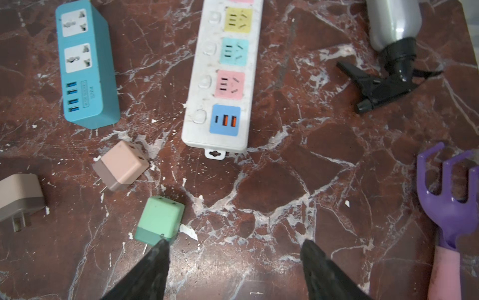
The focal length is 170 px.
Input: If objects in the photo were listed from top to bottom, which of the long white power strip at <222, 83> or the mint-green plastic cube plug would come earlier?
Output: The long white power strip
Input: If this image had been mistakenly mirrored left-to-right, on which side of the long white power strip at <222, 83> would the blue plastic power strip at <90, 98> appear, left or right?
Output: Right
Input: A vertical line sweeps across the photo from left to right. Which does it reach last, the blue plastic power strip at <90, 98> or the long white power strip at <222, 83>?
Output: The long white power strip
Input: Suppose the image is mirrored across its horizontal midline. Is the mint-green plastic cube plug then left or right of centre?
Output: Left
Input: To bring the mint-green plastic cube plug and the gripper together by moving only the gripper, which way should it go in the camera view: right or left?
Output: Left
